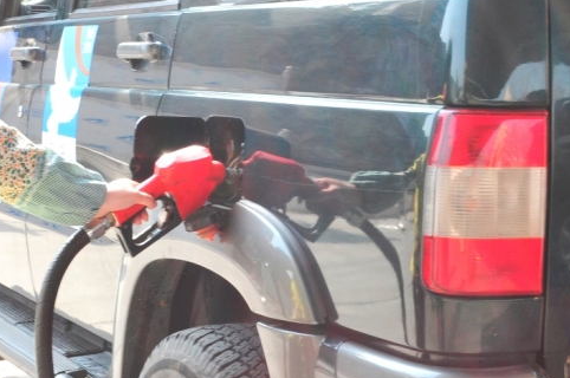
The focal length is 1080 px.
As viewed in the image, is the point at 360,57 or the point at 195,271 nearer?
the point at 360,57

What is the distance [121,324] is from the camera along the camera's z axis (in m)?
2.72

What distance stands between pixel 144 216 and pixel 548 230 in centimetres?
89

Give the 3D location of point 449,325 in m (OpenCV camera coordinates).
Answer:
(0.28, 0.23, 1.85)

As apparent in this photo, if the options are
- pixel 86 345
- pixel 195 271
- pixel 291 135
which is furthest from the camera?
pixel 86 345

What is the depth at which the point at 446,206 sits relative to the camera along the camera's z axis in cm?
182

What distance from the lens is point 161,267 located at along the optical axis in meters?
2.66

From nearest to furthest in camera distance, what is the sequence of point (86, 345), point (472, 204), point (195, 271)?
point (472, 204) → point (195, 271) → point (86, 345)

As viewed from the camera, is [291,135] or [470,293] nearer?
[470,293]

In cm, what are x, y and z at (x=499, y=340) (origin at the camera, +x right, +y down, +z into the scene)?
(36, 26, 185)

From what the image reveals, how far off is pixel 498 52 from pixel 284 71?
0.55 metres

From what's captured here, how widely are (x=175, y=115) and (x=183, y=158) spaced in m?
0.33

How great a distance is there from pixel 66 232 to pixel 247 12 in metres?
1.21

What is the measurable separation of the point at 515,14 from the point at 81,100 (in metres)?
1.64

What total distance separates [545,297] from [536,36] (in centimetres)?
45

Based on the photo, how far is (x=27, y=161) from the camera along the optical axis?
88.7 inches

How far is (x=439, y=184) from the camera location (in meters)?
1.82

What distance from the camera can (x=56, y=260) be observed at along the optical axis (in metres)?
2.43

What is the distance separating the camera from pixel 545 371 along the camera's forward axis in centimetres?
189

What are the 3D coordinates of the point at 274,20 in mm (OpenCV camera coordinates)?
(-22, -361, 2289)

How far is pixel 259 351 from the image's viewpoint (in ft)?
7.58

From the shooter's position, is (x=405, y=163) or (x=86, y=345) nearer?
(x=405, y=163)

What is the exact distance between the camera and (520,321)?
186 centimetres
